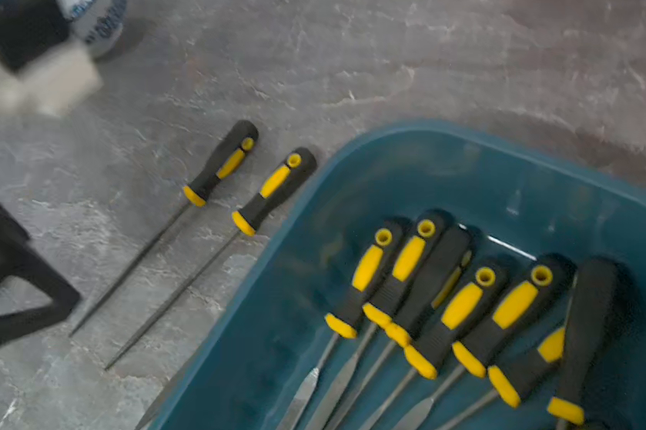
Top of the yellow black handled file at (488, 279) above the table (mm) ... 18
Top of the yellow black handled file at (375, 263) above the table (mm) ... 19
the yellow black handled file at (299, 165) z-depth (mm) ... 314
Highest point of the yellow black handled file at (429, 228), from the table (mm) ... 18
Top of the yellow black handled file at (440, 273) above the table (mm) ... 18
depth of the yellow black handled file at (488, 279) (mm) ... 242
